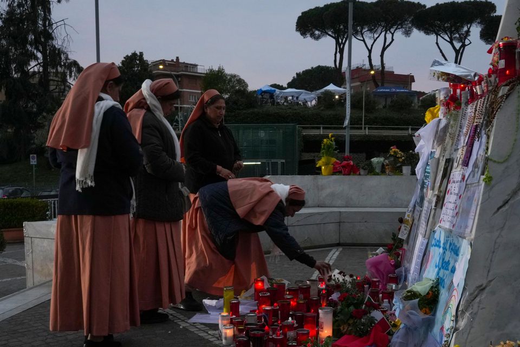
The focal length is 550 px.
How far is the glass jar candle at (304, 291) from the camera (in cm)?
421.1
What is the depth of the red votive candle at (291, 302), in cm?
411.7
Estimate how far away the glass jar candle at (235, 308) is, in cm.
404.7
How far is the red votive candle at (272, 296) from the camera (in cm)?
423.8
